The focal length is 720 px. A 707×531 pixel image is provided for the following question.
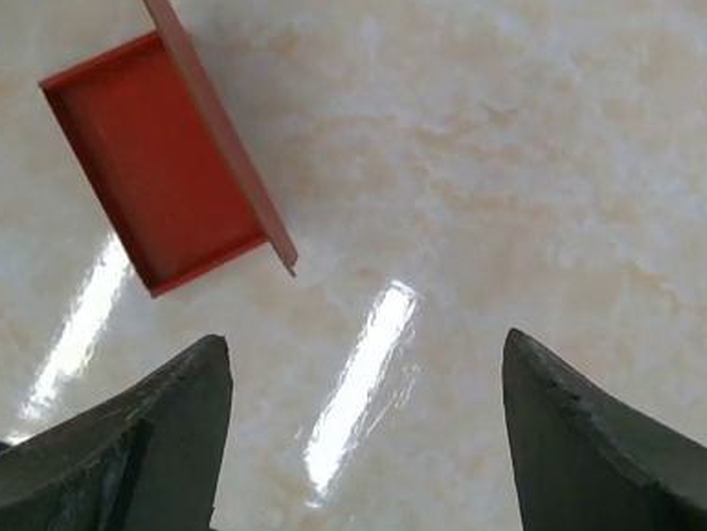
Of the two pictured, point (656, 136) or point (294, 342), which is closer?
point (294, 342)

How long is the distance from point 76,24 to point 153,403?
36.6cm

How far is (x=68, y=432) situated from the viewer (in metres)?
0.094

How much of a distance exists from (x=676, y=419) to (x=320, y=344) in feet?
0.810

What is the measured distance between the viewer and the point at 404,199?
1.446 ft

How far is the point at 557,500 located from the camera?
104 mm

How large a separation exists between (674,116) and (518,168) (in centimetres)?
11.6

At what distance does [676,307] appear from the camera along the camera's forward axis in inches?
18.59

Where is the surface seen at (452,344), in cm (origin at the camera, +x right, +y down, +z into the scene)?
(6.2, 4.9, 45.0)

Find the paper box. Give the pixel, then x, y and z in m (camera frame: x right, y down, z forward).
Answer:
(158, 164), at (-0.111, -0.058, 0.417)

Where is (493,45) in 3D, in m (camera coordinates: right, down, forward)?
(0.088, -0.138, 0.444)

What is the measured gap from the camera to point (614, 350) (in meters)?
0.466

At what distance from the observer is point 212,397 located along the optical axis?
0.131 m

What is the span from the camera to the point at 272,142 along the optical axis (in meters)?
0.427

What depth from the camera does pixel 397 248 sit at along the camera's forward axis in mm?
442

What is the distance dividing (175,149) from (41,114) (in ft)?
0.247

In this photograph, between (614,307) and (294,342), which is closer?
(294,342)
